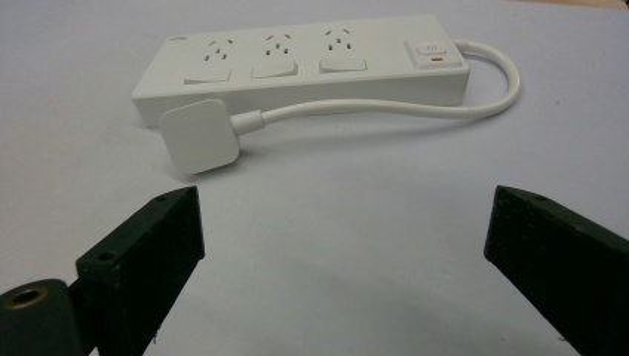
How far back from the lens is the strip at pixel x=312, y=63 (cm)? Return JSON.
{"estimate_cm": 21.0}
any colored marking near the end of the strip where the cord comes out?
small red mark
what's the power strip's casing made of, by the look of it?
white plastic
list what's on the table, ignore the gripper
power strip with attached cord and plug
